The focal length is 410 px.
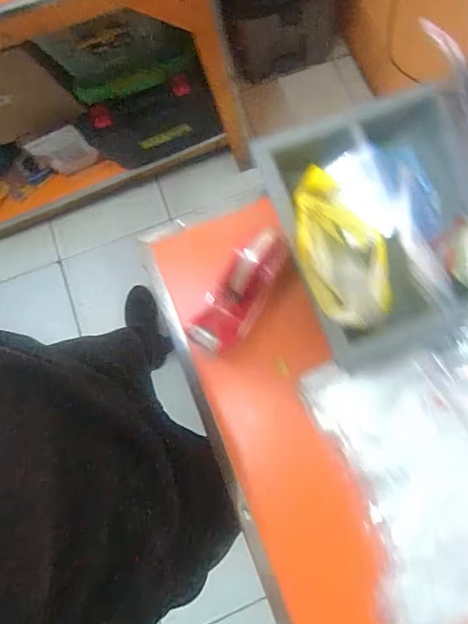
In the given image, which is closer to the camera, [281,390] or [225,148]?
[281,390]

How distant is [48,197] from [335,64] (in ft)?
3.556

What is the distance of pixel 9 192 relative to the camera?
1.256 meters

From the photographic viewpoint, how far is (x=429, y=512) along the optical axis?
1.519ft

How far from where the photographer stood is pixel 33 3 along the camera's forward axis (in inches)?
24.20

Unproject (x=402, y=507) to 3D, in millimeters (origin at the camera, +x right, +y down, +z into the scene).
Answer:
(192, 212, 478)

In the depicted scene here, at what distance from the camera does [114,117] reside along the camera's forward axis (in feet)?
3.557

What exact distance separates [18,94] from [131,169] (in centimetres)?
33.4

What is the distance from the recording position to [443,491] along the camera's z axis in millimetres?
456

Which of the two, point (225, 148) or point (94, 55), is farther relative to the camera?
point (225, 148)

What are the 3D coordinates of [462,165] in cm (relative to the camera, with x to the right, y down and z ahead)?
(27.4, -17.8, 43.7)

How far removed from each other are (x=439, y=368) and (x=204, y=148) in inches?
41.92

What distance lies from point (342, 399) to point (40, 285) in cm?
117.8

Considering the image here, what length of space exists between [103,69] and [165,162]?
35.3 cm

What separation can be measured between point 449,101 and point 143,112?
0.869 metres

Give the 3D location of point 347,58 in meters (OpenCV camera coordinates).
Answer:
(0.415, -0.945, 1.342)

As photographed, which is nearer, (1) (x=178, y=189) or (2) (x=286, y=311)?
(2) (x=286, y=311)

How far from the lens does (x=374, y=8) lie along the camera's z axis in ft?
3.182

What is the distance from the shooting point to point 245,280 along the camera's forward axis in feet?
1.546

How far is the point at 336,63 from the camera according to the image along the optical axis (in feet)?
4.482

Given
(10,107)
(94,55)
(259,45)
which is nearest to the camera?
(94,55)

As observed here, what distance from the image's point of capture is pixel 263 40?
1.165 m

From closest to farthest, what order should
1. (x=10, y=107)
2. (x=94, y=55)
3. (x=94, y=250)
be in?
(x=94, y=55) < (x=10, y=107) < (x=94, y=250)
